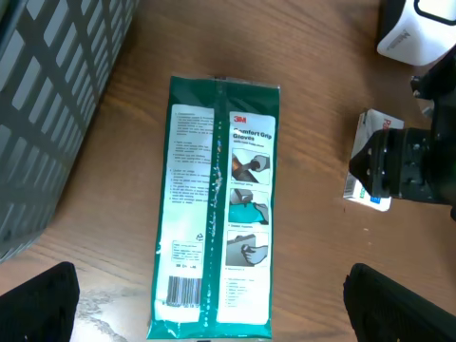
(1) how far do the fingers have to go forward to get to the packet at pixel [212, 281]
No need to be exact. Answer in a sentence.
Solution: The forward offset of the packet at pixel [212, 281] from the gripper's fingertips along the gripper's axis is 18 cm.
